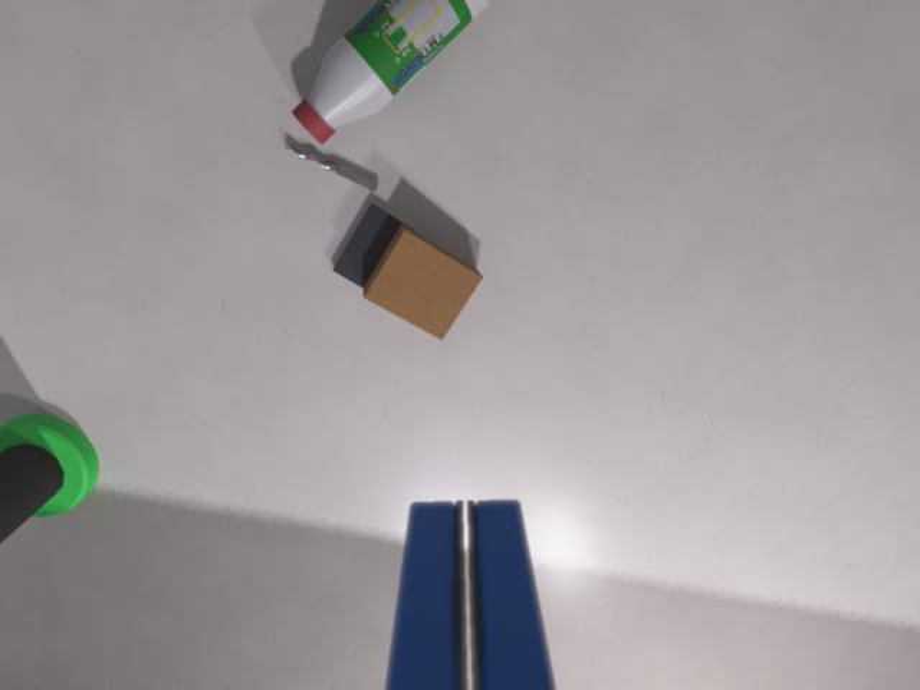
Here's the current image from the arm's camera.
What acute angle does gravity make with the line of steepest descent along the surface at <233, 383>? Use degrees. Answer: around 90°
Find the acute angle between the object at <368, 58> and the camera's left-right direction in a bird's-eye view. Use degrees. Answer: around 41°
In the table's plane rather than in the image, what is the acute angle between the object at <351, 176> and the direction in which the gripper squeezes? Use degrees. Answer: around 26°
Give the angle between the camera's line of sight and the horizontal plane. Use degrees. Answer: around 73°
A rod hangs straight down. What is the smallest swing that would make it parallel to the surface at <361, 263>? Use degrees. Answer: around 90°
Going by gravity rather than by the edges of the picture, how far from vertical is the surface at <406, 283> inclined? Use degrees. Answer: around 82°
